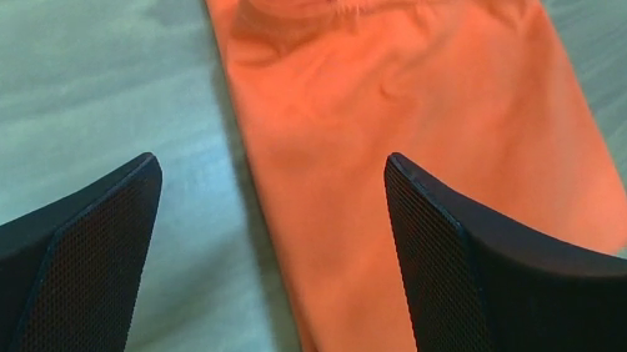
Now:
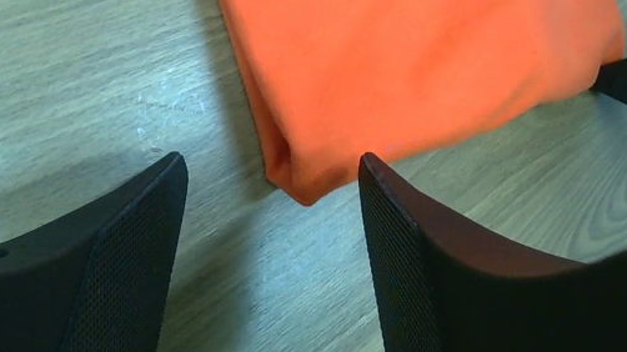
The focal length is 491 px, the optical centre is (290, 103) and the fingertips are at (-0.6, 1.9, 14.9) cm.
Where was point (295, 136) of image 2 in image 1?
out of view
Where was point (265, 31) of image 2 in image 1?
[303, 255]
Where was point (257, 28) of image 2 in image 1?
[297, 250]
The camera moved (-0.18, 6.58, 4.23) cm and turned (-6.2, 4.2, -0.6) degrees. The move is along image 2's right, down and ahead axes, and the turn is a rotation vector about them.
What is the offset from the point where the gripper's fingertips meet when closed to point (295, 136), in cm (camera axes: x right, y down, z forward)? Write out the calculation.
Same point in image 1: out of view, so can't triangulate
Depth ≈ 15.5 cm
Right of the camera = (x - centre x) * depth / focal length = (295 - 290) * 15.5 / 491 = 0.2 cm
Down from the camera = (y - centre y) * depth / focal length = (136 - 103) * 15.5 / 491 = 1.0 cm
Offset = (right, down, depth) - fingertips = (0.2, 1.0, 15.5) - (-0.6, 1.9, 14.9) = (0.8, -0.9, 0.6) cm
Between the fingers? maybe
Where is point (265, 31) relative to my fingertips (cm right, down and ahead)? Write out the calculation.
Same point in image 1: (303, 255)
Lens distortion: small
With the camera's turn undone = (303, 255) rotated by (6.2, -4.2, 0.6) degrees = (266, 198)
Disparity in y = 198 - 31 = 167 px
Pixels from centre = 198 - 103 = 95 px
Depth = (focal length * move down - pixels from centre * move ahead) / disparity = (491 * 6.58 - 95 * 4.23) / 167 = (3230.78 - 401.85) / 167 = 2828.93 / 167 = 16.9 cm
Right of the camera = (x - centre x) * depth / focal length = (265 - 290) * 16.9 / 491 = -0.9 cm
Down from the camera = (y - centre y) * depth / focal length = (31 - 103) * 16.9 / 491 = -2.5 cm
Offset = (right, down, depth) - fingertips = (-0.9, -2.5, 16.9) - (-0.6, 1.9, 14.9) = (-0.3, -4.4, 2.0) cm
Between the fingers? no
